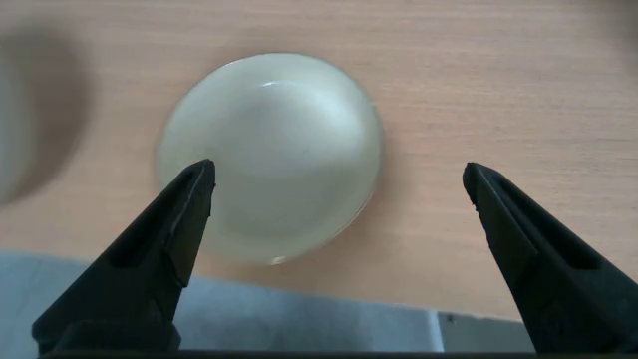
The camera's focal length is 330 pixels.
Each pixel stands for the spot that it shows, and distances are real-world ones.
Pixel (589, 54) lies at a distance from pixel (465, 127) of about 5 inches.
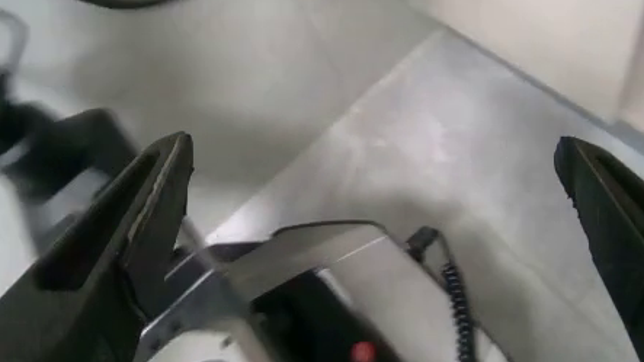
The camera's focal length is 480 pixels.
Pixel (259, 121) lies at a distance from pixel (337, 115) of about 8 inches.
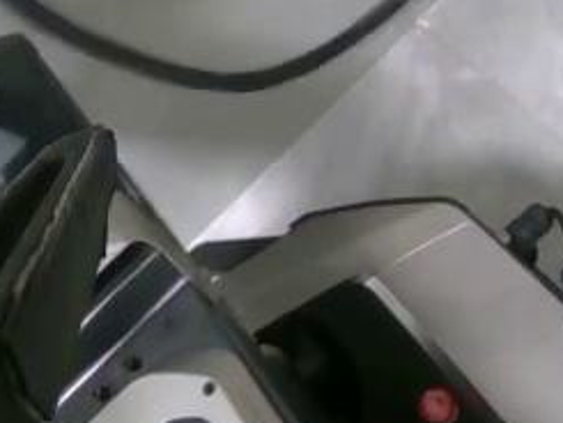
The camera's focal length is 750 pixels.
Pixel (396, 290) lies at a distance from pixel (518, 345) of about 4 inches.
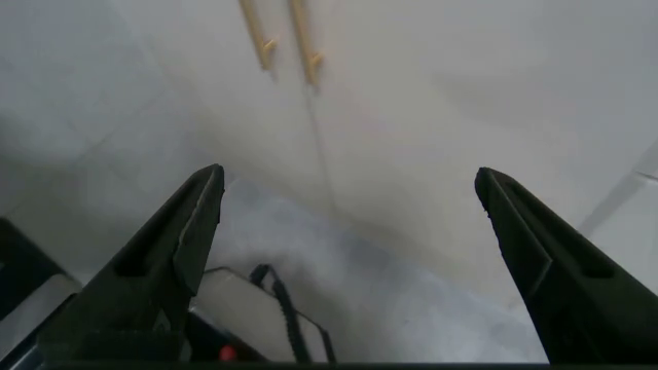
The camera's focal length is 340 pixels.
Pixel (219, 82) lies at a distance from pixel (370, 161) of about 12 inches.
